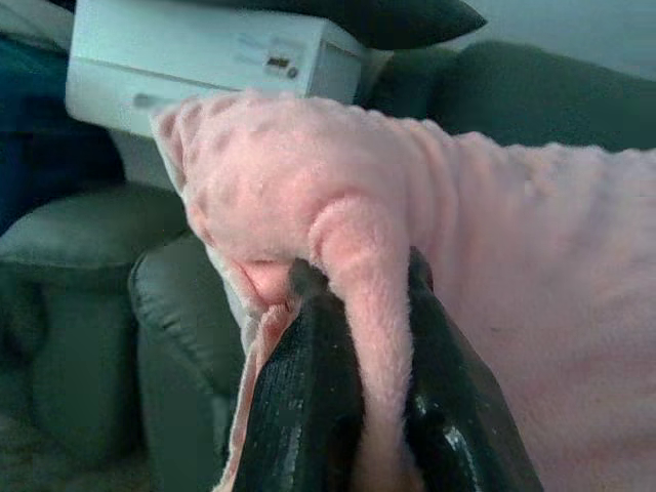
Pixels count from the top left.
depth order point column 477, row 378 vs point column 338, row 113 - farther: point column 338, row 113
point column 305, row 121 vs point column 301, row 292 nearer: point column 301, row 292
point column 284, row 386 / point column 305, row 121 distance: 2.9 in
